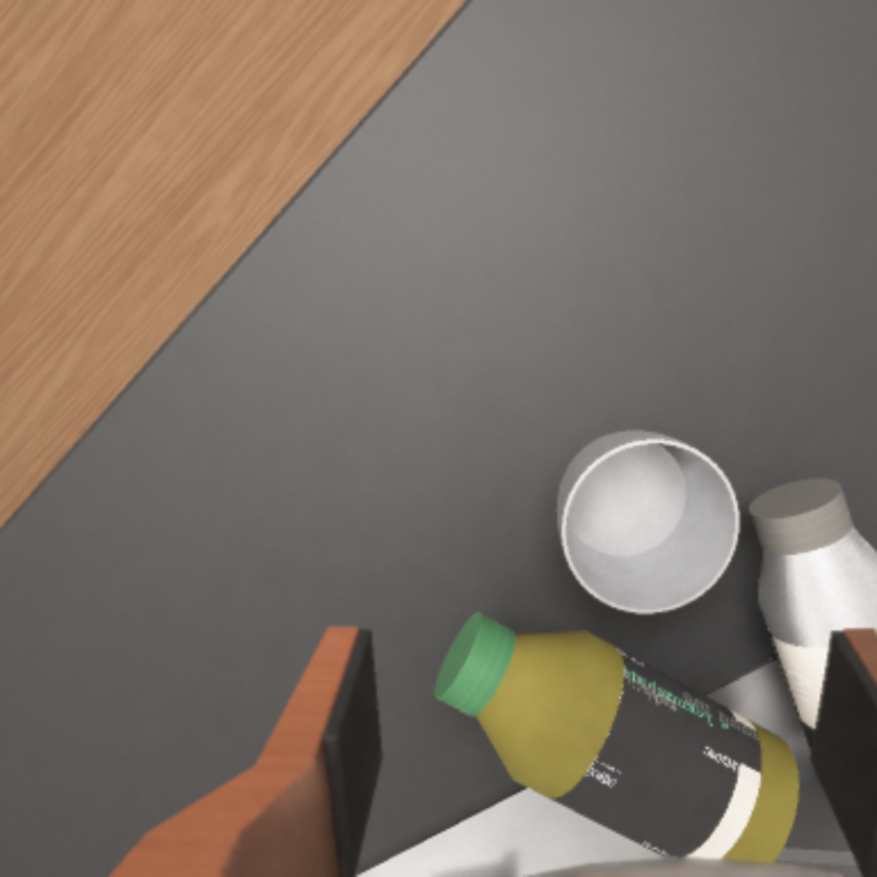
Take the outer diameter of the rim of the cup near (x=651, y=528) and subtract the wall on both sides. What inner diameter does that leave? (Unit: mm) 53
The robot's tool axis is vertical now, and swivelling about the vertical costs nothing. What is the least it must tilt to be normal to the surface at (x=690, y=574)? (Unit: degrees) 87
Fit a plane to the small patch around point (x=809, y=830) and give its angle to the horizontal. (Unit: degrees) 90
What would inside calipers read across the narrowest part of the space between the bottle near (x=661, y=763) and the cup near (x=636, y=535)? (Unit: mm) 16
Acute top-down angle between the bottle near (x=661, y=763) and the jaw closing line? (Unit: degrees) 31
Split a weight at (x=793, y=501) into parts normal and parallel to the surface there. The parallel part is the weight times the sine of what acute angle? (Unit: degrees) 90
